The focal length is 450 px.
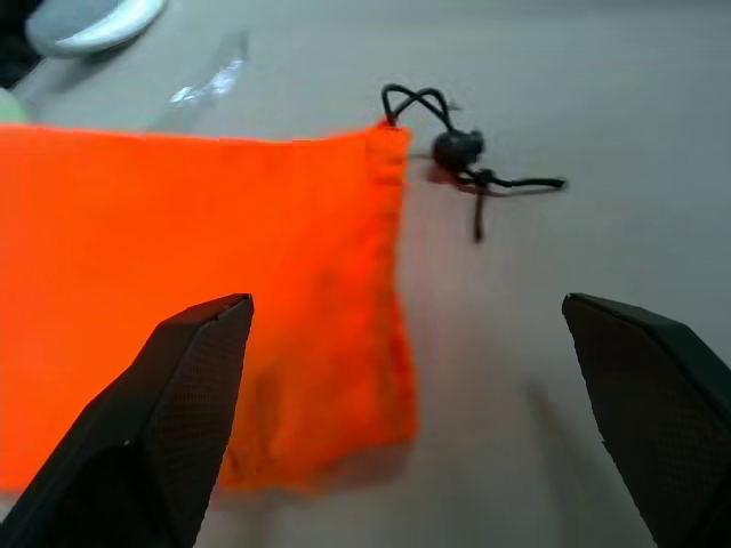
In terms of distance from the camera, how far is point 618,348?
8.1 centimetres

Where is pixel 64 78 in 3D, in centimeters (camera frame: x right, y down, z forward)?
(-30.1, -20.0, 44.5)

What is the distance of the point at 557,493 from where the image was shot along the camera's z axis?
9.3 centimetres

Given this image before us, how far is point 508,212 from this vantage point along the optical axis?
0.149m

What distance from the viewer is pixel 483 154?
0.546 feet

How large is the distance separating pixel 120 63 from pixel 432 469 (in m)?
0.446

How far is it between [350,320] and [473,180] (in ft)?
0.222

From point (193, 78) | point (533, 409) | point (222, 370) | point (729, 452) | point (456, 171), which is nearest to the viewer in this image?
point (729, 452)

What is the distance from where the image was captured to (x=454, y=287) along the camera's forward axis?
0.141m

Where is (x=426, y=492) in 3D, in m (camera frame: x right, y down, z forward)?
(0.015, 0.053, 0.110)

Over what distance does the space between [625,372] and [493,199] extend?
3.46 inches

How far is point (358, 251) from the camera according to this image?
16.0cm

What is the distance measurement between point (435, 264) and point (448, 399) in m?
0.046

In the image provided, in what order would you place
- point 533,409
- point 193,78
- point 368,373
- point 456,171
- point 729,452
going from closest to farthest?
1. point 729,452
2. point 533,409
3. point 368,373
4. point 456,171
5. point 193,78

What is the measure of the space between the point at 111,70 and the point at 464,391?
43.9cm

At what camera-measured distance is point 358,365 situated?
0.133 metres

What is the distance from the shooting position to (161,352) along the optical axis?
69 mm

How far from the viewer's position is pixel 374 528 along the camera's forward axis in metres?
0.110

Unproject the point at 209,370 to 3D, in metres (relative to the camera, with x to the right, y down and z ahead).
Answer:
(-0.026, 0.016, 0.076)

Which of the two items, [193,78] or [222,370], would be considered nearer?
[222,370]

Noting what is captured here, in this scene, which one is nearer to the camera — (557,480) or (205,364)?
(205,364)

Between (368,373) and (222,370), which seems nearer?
(222,370)

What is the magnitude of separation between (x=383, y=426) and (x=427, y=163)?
102 millimetres
